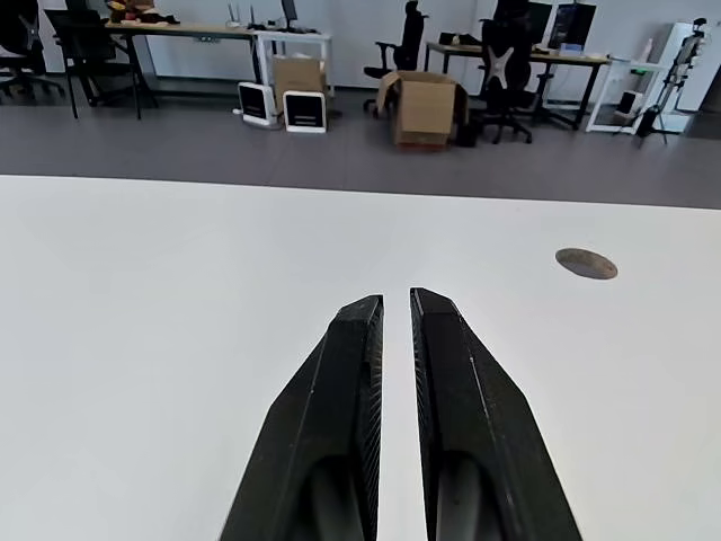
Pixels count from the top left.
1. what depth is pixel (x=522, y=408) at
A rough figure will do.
About 6 centimeters from the camera.
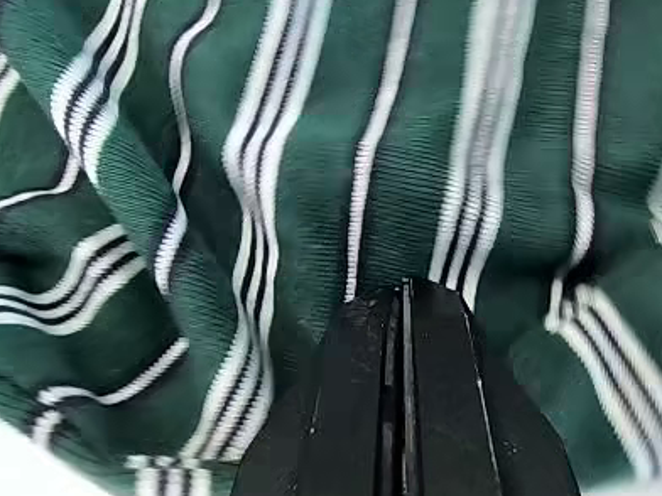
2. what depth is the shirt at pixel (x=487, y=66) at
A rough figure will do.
About 10 centimeters from the camera.
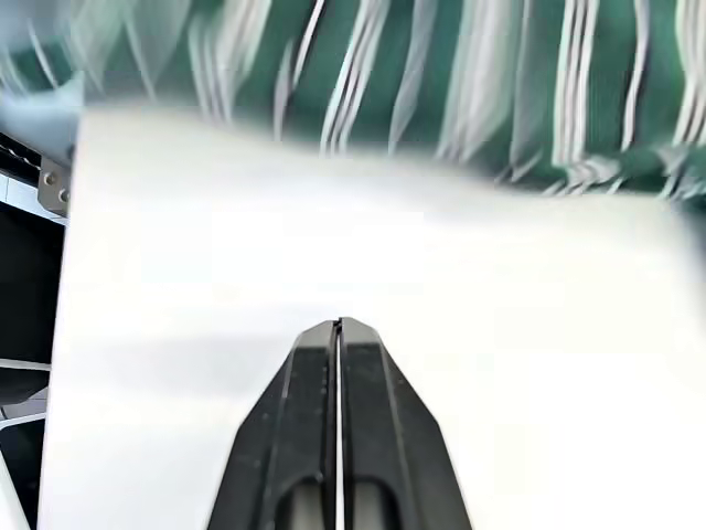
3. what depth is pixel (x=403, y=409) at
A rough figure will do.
About 6 centimeters from the camera.
